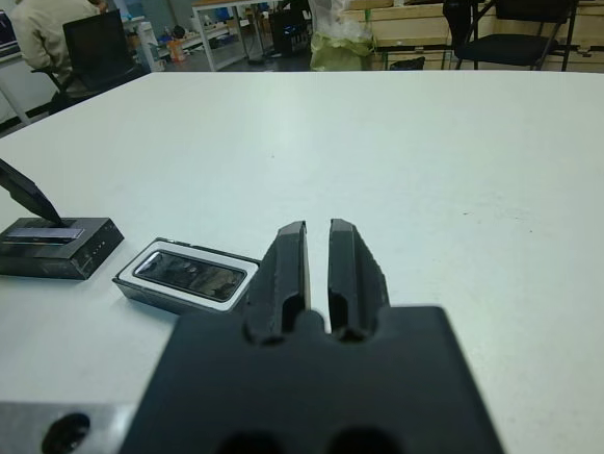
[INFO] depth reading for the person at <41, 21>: 1.58 meters
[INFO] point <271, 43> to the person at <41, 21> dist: 2.87 meters
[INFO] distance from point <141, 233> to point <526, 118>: 0.46 meters
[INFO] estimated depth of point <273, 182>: 0.35 meters
